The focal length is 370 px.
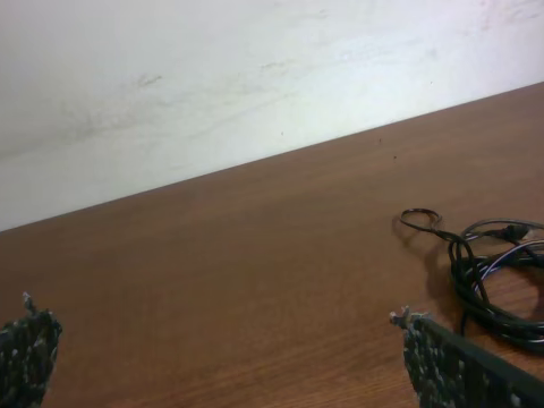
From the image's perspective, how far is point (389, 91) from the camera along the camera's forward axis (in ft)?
2.08

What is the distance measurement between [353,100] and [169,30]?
31.2 cm

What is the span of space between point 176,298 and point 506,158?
0.44 meters

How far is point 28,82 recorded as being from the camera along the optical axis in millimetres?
503

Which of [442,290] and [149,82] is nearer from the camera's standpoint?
[442,290]

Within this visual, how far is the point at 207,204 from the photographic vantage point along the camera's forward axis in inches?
20.94

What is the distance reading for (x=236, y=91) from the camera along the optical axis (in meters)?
0.58

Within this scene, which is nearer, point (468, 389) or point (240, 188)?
point (468, 389)

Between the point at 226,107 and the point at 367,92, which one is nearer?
the point at 226,107

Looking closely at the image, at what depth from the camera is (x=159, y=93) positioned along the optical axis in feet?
1.81

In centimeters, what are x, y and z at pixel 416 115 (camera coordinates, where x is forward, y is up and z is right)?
(66.5, 15.5, 25.0)

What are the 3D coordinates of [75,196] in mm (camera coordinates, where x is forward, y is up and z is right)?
(596, 13, -334)

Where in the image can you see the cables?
(516, 278)

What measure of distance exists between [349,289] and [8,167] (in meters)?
0.55

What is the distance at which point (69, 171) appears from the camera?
575 millimetres

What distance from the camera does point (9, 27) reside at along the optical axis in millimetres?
469

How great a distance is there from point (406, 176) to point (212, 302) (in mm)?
299

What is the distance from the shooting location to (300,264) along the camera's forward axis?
1.250 ft
